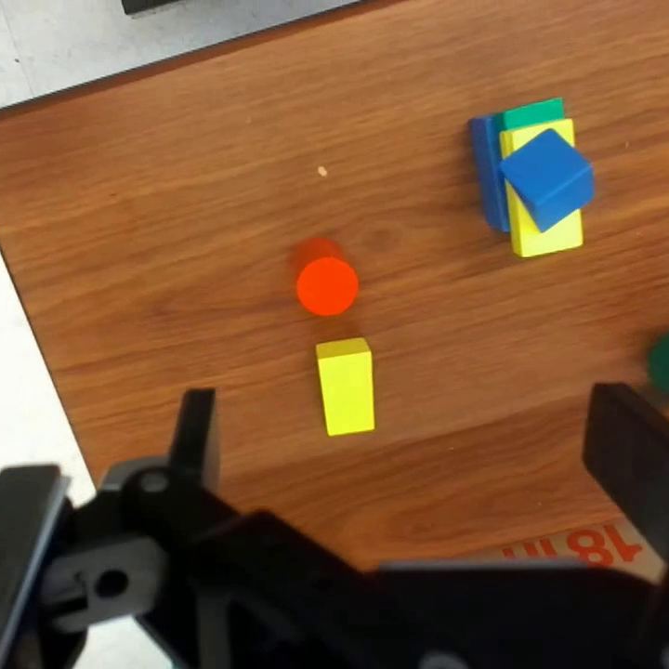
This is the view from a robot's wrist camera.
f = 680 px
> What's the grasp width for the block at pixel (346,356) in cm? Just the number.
2.9
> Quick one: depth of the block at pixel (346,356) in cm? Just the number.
38.5
